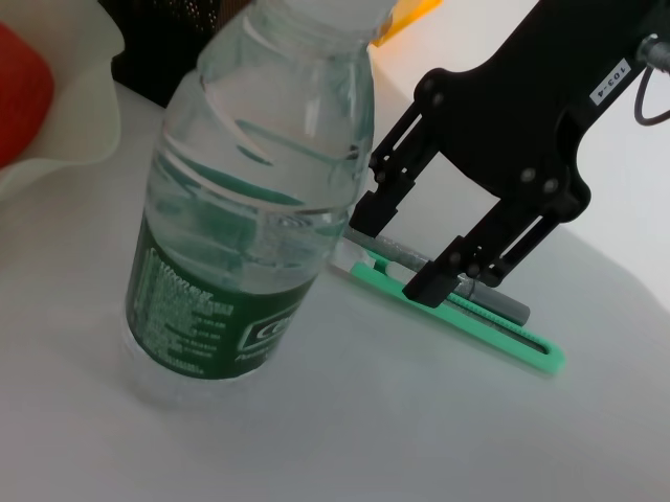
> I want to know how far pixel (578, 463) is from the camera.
29.1 cm.
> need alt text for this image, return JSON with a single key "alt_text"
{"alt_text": "Black robot gripper above a green utility knife and a grey stick on a white table, beside a clear water bottle with a green label"}
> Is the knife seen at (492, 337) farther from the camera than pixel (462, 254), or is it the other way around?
the knife seen at (492, 337)
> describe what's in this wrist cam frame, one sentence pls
A black two-fingered gripper reaches over a white surface toward a green utility knife and a grey pen-like stick, with a clear plastic water bottle with a green label standing nearby and part of a red object in a pale bowl at the left edge.
